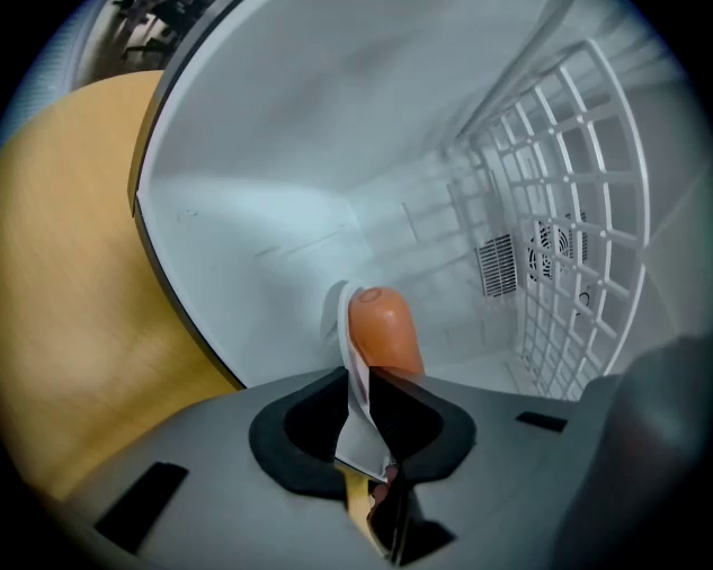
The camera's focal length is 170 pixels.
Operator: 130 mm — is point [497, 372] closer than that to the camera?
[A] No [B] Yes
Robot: A
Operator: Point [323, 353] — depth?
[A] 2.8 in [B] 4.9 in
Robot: B
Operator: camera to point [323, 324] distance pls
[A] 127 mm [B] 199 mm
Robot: A
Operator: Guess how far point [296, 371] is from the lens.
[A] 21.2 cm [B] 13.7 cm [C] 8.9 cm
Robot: C
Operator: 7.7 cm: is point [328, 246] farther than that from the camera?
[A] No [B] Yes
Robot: B
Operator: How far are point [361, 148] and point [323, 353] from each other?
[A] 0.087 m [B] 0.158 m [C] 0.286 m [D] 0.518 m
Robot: B
